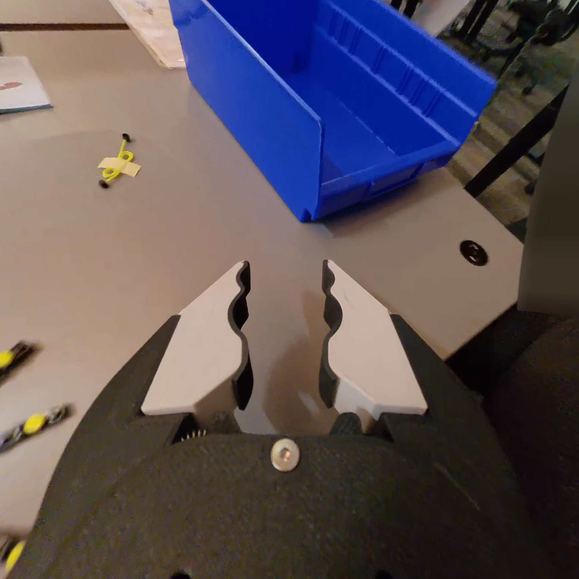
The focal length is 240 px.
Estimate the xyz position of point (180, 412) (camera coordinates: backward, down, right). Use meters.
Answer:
(-0.062, 0.031, -0.028)

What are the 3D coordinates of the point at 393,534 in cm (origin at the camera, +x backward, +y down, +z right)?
(-4.0, 4.1, 1.7)

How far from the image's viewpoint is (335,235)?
0.248 meters

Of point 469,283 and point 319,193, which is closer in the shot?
point 319,193

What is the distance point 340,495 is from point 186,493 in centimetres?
2.8

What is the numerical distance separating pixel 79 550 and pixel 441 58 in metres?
0.399

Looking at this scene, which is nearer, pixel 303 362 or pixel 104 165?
pixel 303 362

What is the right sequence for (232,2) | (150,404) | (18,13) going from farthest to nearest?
1. (18,13)
2. (232,2)
3. (150,404)

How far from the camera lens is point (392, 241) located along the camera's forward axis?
25.8 cm

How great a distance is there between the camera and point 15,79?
0.262 m

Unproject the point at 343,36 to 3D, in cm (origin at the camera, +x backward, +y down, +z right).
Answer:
(-32.0, -33.3, 7.0)

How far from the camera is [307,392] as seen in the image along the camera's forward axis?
177mm

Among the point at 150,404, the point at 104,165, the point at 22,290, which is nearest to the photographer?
the point at 150,404

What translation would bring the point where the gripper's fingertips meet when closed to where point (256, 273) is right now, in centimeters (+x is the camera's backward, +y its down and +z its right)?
(-6.0, 0.0, -2.9)

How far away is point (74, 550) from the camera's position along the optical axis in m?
0.039

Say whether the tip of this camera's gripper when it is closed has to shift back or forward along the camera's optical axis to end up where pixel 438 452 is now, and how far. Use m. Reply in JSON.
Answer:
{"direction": "back", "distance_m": 0.098}

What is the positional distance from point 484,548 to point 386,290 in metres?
0.203

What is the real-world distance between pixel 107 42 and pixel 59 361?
1.395ft

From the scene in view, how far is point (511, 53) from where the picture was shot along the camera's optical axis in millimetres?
2355

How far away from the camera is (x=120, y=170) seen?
23.3 cm

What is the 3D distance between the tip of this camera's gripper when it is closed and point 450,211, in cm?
25.7

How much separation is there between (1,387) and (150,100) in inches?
12.53

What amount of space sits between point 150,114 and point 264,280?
248 mm

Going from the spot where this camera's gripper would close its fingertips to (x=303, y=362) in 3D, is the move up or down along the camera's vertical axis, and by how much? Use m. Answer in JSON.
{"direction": "down", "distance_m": 0.070}

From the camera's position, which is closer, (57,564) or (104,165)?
(57,564)

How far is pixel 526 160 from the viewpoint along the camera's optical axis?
180.8 centimetres

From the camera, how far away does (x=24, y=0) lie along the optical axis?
33.6cm
